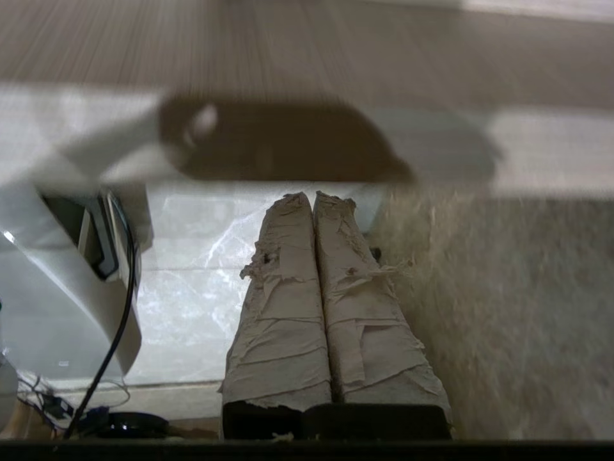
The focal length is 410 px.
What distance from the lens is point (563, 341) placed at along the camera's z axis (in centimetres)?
39.8

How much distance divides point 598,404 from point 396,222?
437 millimetres

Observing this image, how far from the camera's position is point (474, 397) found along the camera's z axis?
53.2cm

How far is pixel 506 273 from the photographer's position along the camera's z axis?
0.47 m

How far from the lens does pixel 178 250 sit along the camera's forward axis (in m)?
0.82

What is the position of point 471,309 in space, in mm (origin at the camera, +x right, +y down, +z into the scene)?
(208, 101, 543)

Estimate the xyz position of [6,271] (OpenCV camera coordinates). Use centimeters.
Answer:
(-32.5, 4.4, 41.8)

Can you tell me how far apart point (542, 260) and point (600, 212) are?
78 mm

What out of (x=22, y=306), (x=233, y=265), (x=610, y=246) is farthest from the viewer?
(x=233, y=265)

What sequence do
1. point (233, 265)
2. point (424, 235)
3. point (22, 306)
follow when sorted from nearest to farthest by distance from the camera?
point (22, 306), point (424, 235), point (233, 265)

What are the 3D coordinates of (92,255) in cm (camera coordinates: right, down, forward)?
(-25.8, 3.0, 47.5)

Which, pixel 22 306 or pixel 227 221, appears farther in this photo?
pixel 227 221

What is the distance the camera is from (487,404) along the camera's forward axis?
0.51 meters

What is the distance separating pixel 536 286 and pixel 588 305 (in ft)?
0.20

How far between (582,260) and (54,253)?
52.1cm

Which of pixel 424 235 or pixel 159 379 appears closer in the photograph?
pixel 424 235

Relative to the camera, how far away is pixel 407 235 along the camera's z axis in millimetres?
716

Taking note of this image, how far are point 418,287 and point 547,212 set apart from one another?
287mm

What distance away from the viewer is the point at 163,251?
817 millimetres

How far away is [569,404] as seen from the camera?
1.277 feet

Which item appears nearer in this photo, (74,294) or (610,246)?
(610,246)

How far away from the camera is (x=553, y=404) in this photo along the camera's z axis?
0.41 m

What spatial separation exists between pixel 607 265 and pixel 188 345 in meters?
0.90
